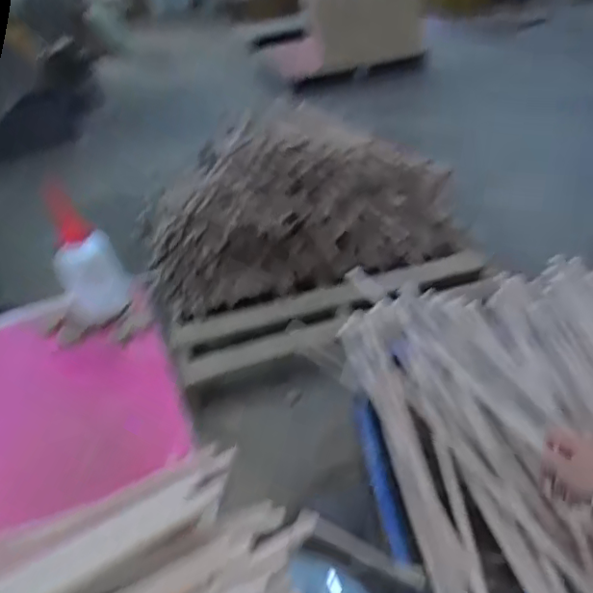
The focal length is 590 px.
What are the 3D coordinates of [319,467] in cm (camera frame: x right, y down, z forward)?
(5.2, 39.4, 135.3)

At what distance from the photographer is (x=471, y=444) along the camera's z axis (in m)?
0.785

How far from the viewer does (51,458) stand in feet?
1.876

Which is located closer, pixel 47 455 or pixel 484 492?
pixel 47 455

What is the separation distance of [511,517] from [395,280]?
1.033 meters

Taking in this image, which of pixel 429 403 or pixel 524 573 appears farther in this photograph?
pixel 429 403

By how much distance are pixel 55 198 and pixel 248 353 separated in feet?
2.741

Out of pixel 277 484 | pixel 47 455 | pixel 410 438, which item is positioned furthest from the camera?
pixel 277 484

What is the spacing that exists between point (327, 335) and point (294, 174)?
463 millimetres

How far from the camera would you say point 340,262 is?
1.635 metres

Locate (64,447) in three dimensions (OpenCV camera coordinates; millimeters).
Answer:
(-230, 149, 582)

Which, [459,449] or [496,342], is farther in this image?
[496,342]

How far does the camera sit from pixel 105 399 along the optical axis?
621mm

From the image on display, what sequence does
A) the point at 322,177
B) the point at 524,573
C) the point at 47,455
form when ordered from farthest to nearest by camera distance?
1. the point at 322,177
2. the point at 524,573
3. the point at 47,455

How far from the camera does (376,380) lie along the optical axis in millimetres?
918

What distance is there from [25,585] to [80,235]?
15.24 inches

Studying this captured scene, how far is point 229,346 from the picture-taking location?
1.502 m

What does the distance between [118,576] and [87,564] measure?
2.7cm

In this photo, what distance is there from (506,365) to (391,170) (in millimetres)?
819

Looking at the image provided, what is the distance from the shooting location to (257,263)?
1.696 metres

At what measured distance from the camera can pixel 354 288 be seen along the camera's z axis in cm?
164.5

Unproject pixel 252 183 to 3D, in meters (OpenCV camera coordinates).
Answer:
(-0.122, -0.315, 1.633)

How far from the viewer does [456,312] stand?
1.025m
